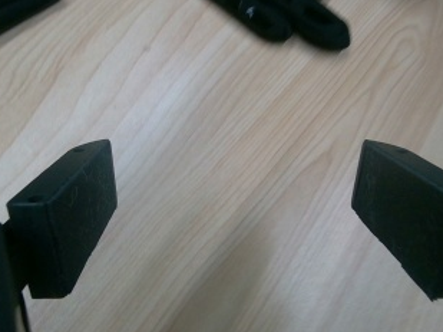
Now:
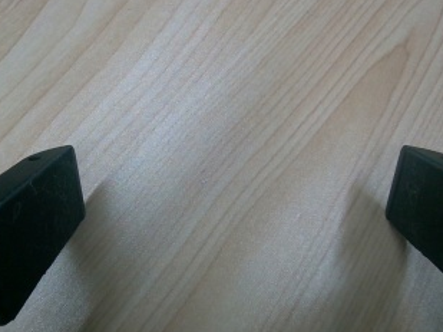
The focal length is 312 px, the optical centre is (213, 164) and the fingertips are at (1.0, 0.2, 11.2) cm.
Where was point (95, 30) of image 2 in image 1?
[86, 125]
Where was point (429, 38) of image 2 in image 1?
[347, 147]
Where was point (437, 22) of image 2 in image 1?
[355, 134]
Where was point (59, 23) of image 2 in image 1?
[56, 116]
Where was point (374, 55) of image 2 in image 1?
[305, 161]
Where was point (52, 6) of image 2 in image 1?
[50, 99]
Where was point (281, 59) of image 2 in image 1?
[234, 161]
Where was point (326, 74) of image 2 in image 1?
[267, 175]
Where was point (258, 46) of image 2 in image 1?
[216, 149]
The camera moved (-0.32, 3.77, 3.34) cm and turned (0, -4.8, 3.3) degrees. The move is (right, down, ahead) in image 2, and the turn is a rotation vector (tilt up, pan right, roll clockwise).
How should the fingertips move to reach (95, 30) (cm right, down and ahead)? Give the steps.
Match in image 1: (86, 125)
Lens distortion: small
Without the rotation = (86, 125) rotated by (0, 4.8, -3.3) degrees = (114, 133)
Parallax in y = 133 − 30 = 103 px
Pixels from centre = 133 − 164 = -31 px
Depth = (focal length × move down − pixels from centre × move ahead) / parallax = (312 × 3.77 − (-31) × 3.34) / 103 = (1176.24 − (-103.54)) / 103 = 1279.78 / 103 = 12.4 cm
Right of the camera = (x − centre x) × depth / focal length = (95 − 213) × 12.4 / 312 = -4.7 cm
Down from the camera = (y − centre y) × depth / focal length = (30 − 164) × 12.4 / 312 = -5.3 cm
Offset = (right, down, depth) − fingertips = (-4.7, -5.3, 12.4) − (1.0, 0.2, 11.2) = (-5.7, -5.5, 1.2) cm
Between the fingers? no
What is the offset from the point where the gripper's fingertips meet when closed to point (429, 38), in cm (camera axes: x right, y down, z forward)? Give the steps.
Match in image 1: (347, 147)
Lens distortion: small
Without the rotation = (347, 147) rotated by (0, 4.8, -3.3) degrees = (378, 138)
Parallax in y = 138 − 38 = 100 px
Pixels from centre = 138 − 164 = -26 px
Depth = (focal length × move down − pixels from centre × move ahead) / parallax = (312 × 3.77 − (-26) × 3.34) / 100 = (1176.24 − (-86.84)) / 100 = 1263.08 / 100 = 12.6 cm
Right of the camera = (x − centre x) × depth / focal length = (429 − 213) × 12.6 / 312 = 8.7 cm
Down from the camera = (y − centre y) × depth / focal length = (38 − 164) × 12.6 / 312 = -5.1 cm
Offset = (right, down, depth) − fingertips = (8.7, -5.1, 12.6) − (1.0, 0.2, 11.2) = (7.7, -5.3, 1.4) cm
Between the fingers? no
